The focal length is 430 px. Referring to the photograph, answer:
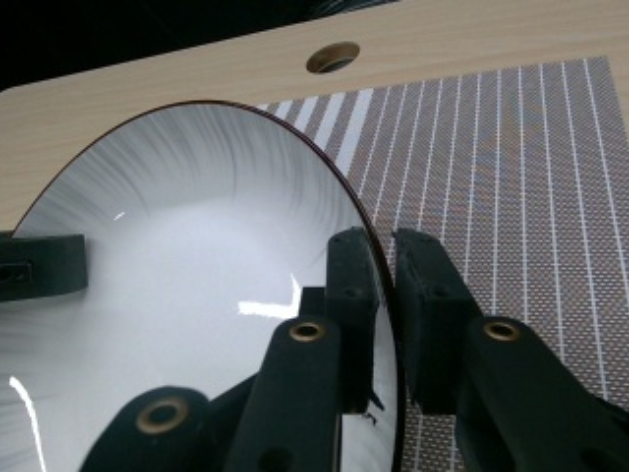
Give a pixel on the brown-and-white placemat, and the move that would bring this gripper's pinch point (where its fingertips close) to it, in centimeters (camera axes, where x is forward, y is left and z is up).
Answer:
(537, 197), offset (9.5, -9.5, 2.6)

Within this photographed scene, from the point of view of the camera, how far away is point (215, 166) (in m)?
0.167

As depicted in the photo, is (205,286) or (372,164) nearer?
(205,286)

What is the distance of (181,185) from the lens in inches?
6.94

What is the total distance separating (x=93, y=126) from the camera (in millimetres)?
450

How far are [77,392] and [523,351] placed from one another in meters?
0.181

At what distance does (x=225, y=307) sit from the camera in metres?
0.164

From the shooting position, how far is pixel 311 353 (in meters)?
0.064

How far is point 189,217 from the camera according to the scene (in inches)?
7.00

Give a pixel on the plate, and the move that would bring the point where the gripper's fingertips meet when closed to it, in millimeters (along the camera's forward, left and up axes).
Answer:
(183, 256), offset (66, 69, -2)

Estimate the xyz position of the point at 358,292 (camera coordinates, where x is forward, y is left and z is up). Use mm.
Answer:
(77, -8, -10)

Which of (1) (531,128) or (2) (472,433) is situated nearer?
(2) (472,433)

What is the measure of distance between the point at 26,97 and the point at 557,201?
0.651m

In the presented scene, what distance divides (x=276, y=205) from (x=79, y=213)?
9.3 centimetres

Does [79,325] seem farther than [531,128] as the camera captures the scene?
No

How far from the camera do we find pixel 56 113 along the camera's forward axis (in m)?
0.511

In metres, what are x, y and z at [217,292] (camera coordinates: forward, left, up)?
(0.168, 0.037, -0.022)

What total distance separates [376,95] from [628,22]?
0.563ft

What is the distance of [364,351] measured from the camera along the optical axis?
7.5 cm
